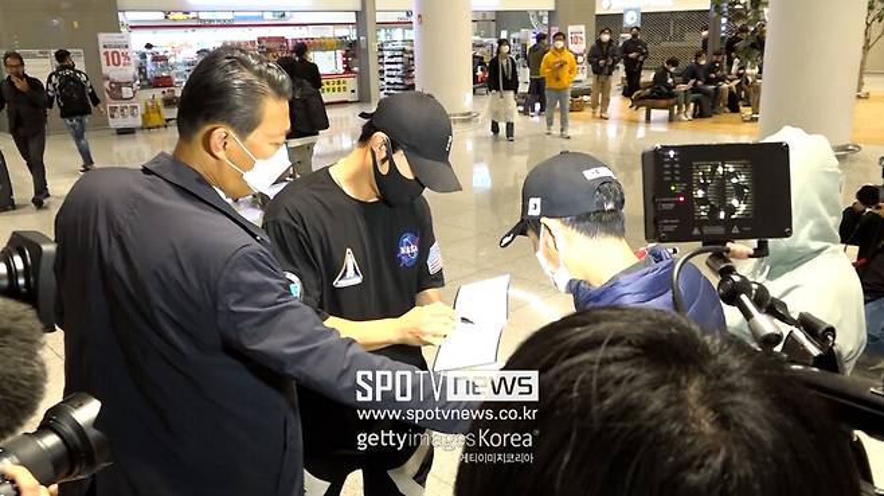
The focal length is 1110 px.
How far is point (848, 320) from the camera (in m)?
2.83
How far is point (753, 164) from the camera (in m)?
2.17
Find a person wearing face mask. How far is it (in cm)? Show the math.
Pixel: (599, 243)
Opposite edges: (527, 182), (723, 329)
Span in pixels = sqrt((723 - 527)**2 + (329 - 182)**2) = 245 px
Physical span ~ 50.3 cm
Distance = focal length * physical span / span in pixels = 1110 * 50.3 / 245 = 227.9 cm
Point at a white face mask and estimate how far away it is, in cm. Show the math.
Pixel: (263, 168)
Opposite edges: (230, 166), (290, 166)
Span in pixels = 290 - 230 = 60 px
Physical span ~ 13.1 cm
Distance = focal length * physical span / span in pixels = 1110 * 13.1 / 60 = 242.3 cm
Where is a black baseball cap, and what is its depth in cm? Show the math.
Pixel: (563, 191)
Opposite edges: (500, 239), (609, 168)
Span in pixels = sqrt((609 - 500)**2 + (239 - 168)**2) = 130 px
Physical span ~ 27.0 cm
Distance = focal length * physical span / span in pixels = 1110 * 27.0 / 130 = 230.5 cm
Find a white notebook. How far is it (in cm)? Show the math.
Pixel: (476, 325)
Opposite edges: (456, 368), (501, 276)
Span in pixels = sqrt((501 - 456)**2 + (368 - 276)**2) = 102 px
Physical span ~ 21.5 cm
Distance = focal length * physical span / span in pixels = 1110 * 21.5 / 102 = 234.0 cm
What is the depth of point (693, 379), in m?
1.27
